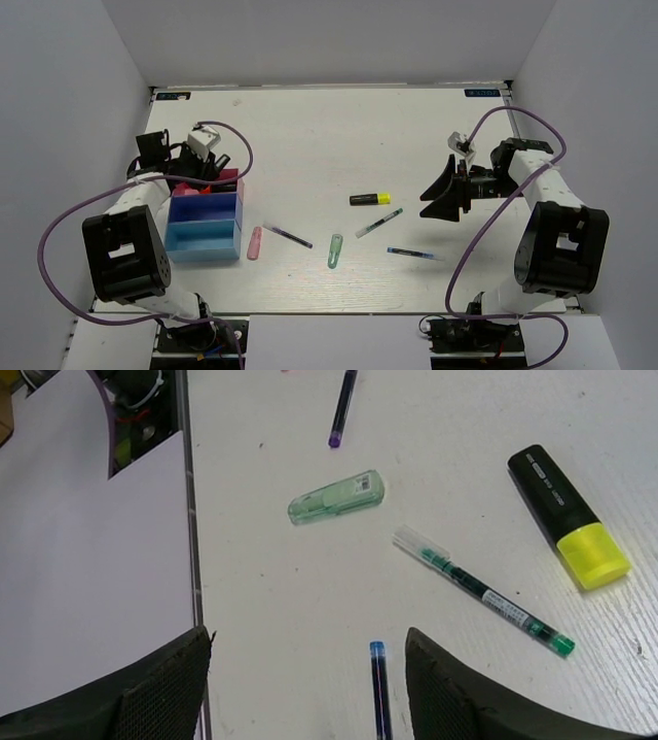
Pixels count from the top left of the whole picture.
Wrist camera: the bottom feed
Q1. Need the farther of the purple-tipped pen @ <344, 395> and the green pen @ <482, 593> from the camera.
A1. The purple-tipped pen

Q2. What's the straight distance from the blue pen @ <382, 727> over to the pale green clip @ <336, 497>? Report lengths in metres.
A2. Roughly 0.182m

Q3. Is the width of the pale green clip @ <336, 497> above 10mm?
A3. Yes

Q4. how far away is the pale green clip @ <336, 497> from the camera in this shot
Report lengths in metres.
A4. Roughly 0.369m

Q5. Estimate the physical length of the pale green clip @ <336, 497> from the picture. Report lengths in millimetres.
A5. Roughly 85mm

